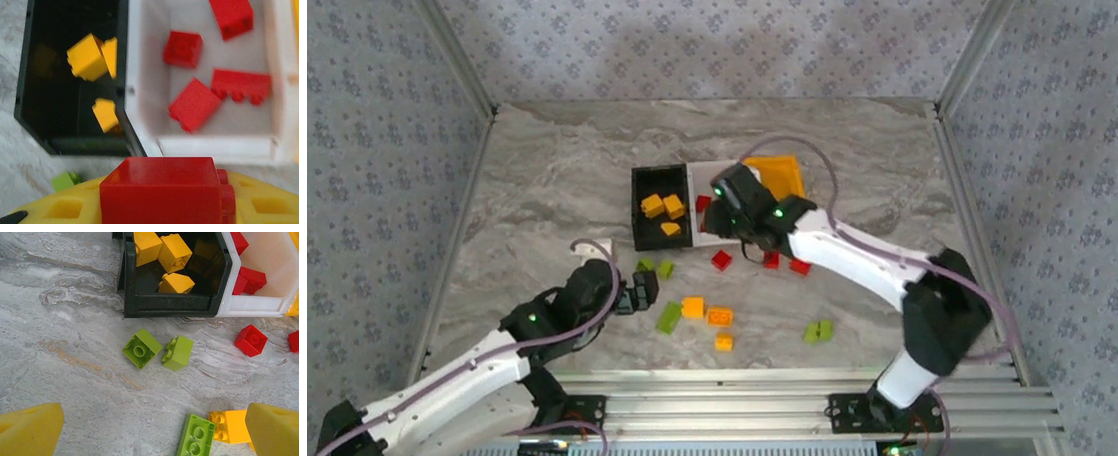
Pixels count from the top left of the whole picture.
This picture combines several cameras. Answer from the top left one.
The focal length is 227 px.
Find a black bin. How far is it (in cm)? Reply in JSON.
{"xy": [67, 143], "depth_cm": 23.2}
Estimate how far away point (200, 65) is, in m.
0.24
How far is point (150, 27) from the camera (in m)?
0.20
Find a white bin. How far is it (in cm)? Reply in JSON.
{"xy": [211, 147], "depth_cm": 18.5}
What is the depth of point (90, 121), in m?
0.27
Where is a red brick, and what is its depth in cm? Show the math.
Pixel: (160, 190)
Endpoints: (100, 197), (222, 197)
Apparent span = 222 - 100 = 122 px
Physical span ≈ 3.2 cm
Depth = focal length · physical span / apparent span = 227 · 3.2 / 122 = 6.0 cm
